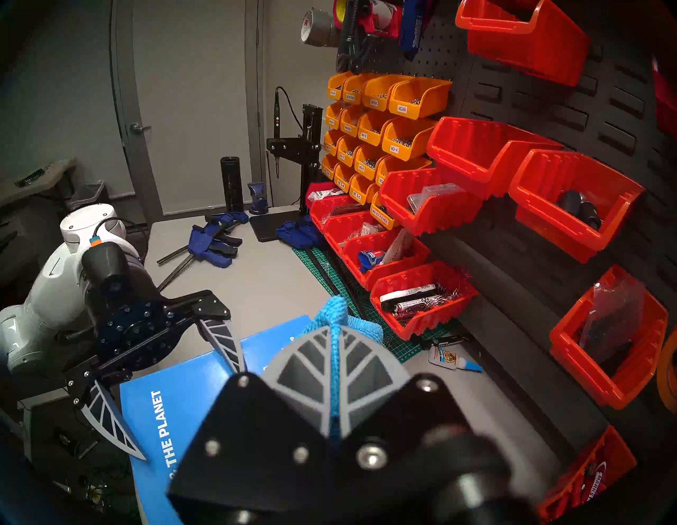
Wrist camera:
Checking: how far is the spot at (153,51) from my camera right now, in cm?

~144.4 centimeters

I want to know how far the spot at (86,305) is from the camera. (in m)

~0.210 meters

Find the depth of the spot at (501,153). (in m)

~0.239 meters

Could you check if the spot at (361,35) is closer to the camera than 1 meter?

yes

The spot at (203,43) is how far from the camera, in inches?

~61.7 inches

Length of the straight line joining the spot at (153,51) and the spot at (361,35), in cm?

~196.2 centimeters

